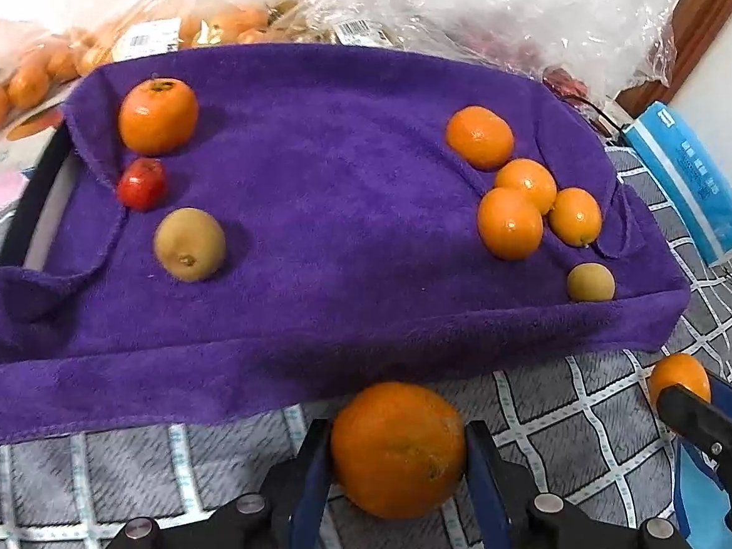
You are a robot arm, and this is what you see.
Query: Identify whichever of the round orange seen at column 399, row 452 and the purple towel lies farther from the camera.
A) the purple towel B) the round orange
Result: A
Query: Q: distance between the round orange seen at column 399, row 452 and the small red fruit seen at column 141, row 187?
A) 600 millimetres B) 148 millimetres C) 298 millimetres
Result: B
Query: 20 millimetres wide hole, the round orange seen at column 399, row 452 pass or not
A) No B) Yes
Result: A
